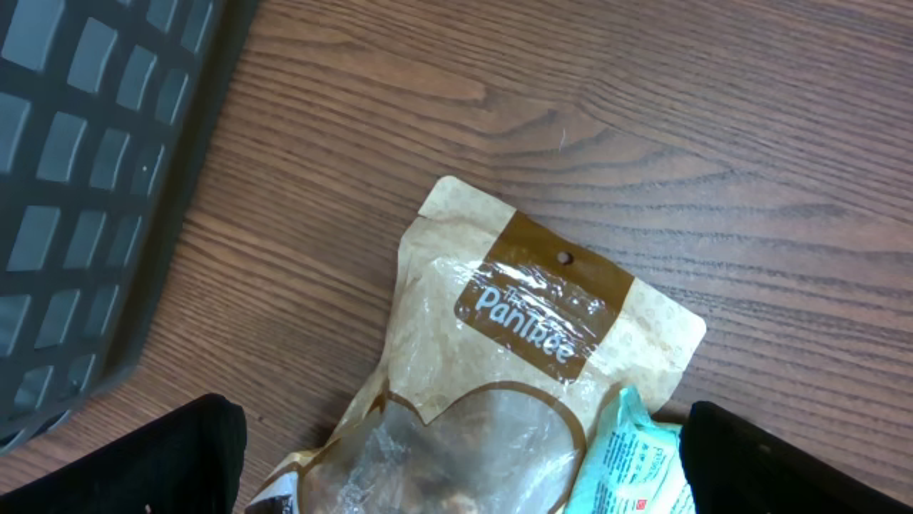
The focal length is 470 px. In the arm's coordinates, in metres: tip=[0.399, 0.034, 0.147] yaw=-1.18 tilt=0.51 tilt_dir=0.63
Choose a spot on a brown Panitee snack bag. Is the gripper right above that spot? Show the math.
Brown Panitee snack bag: pixel (528, 329)
Spot straight below the gripper: (490, 339)
Offset right in the picture ~ 0.018 m
Offset up in the picture ~ 0.004 m
Picture right, in the arm's axes = (cos(yaw), sin(yaw)) = (cos(-1.18), sin(-1.18)) = (0.381, -0.925)
Picture up, in the arm's axes = (-sin(yaw), cos(yaw)) = (0.925, 0.381)
Move = offset right * picture right + offset up * picture up = 0.018 * (0.381, -0.925) + 0.004 * (0.925, 0.381) = (0.011, -0.015) m
New position = tip + move = (0.399, 0.034) + (0.011, -0.015) = (0.410, 0.019) m
Distance to move = sqrt(0.011**2 + (-0.015)**2) = 0.019 m
Lined up (within 0.02 m)? 0.019 < 0.02, so yes
